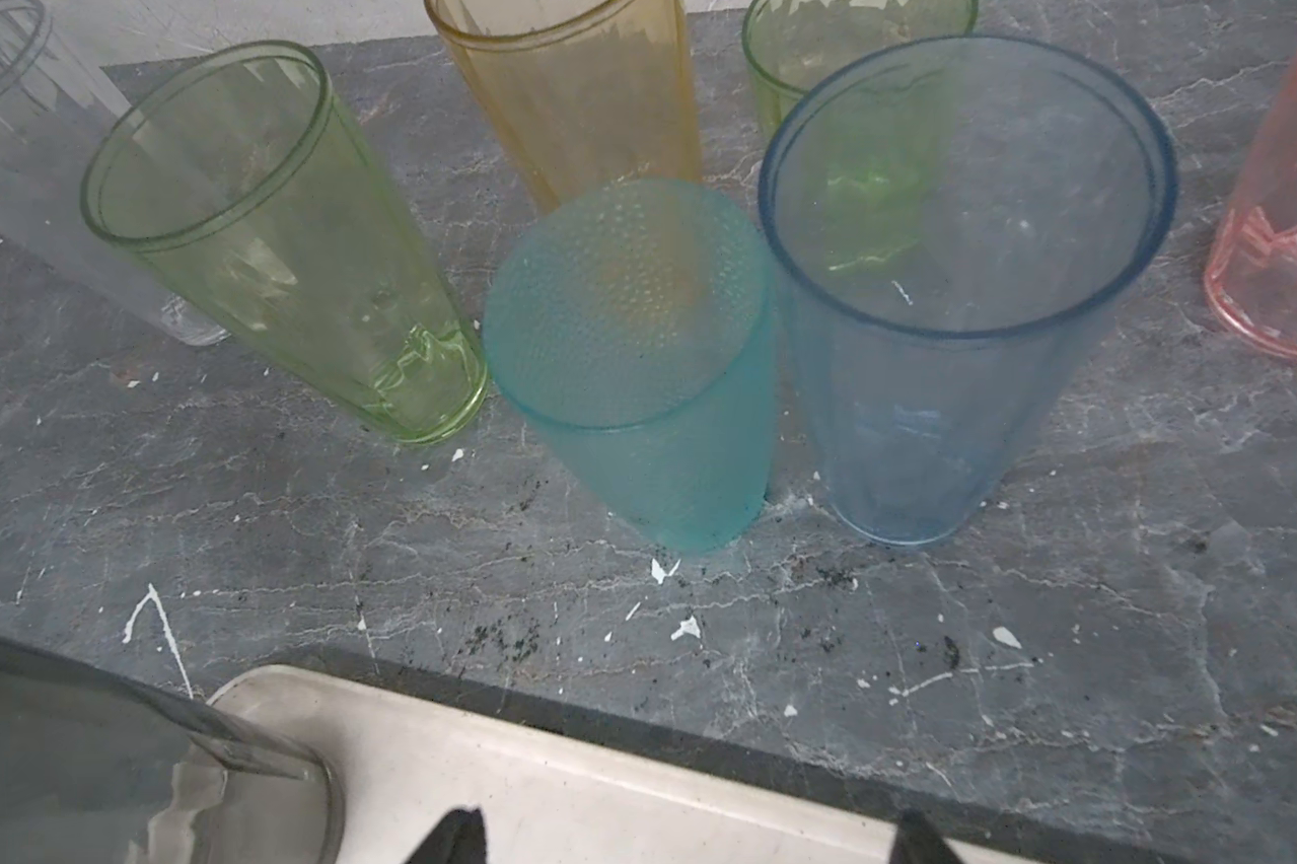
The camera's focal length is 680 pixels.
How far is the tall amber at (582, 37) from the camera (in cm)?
21.4
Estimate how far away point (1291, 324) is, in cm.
24.0
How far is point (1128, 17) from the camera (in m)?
0.34
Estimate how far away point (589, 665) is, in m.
0.26
